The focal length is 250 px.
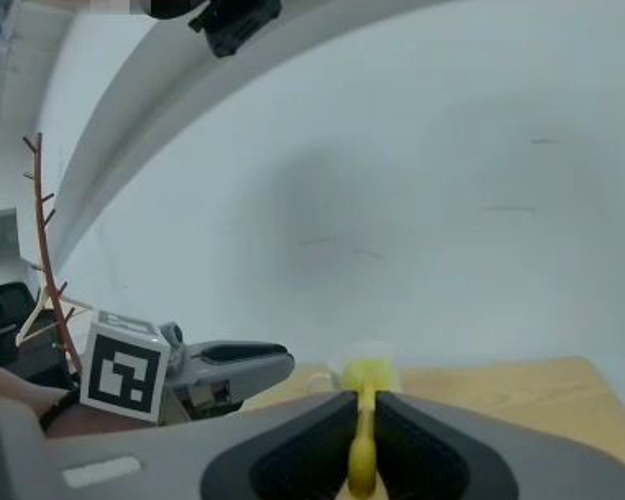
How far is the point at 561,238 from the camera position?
0.234m

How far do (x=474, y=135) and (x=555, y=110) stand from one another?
0.414 feet

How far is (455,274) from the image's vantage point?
321 millimetres

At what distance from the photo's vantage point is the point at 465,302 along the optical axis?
1.038ft

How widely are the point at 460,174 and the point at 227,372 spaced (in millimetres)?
370

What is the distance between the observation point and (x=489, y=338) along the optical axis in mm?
299

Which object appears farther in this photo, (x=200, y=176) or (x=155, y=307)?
(x=155, y=307)

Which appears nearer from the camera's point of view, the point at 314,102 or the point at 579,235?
the point at 579,235

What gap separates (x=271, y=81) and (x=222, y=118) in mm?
141

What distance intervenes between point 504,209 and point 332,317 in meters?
0.333

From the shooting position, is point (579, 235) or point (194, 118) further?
point (194, 118)

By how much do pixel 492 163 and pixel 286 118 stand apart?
1.151 feet

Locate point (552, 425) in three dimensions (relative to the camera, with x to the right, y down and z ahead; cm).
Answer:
(23.9, 18.2, 14.3)

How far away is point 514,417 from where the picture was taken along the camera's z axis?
180 mm

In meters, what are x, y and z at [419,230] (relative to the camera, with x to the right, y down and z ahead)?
(0.156, -0.031, 0.343)

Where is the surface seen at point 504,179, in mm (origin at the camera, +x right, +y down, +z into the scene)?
(256, -104, 271)

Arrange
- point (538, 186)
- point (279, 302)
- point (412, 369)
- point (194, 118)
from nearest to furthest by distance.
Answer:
point (538, 186)
point (412, 369)
point (279, 302)
point (194, 118)

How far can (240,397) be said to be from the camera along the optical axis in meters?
0.222

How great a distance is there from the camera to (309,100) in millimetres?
406

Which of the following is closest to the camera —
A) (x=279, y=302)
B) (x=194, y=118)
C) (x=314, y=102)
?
(x=314, y=102)

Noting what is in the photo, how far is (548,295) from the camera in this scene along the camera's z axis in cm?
24.9

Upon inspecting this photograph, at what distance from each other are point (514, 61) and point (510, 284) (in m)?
0.331

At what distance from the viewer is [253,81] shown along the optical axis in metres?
0.462
